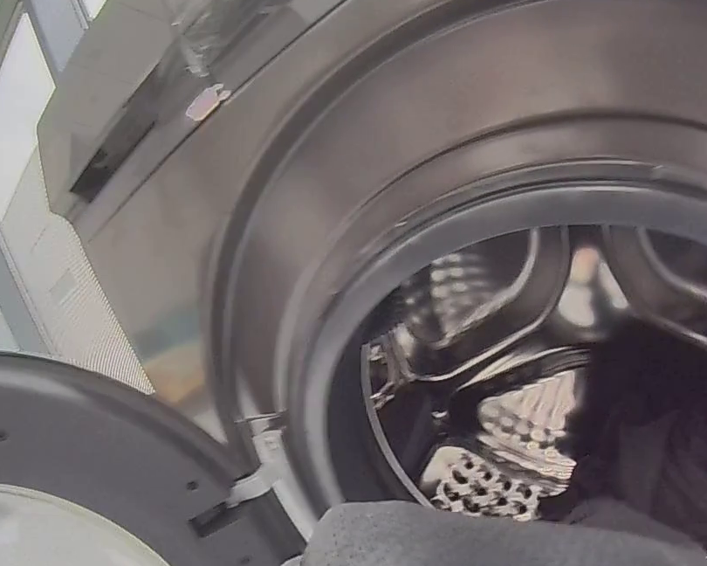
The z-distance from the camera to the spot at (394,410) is 55 centimetres.
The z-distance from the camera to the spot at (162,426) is 27 centimetres.
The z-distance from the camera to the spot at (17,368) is 24 centimetres.
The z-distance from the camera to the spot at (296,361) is 26 centimetres.
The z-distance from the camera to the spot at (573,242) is 43 centimetres.
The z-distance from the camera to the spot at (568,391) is 48 centimetres.
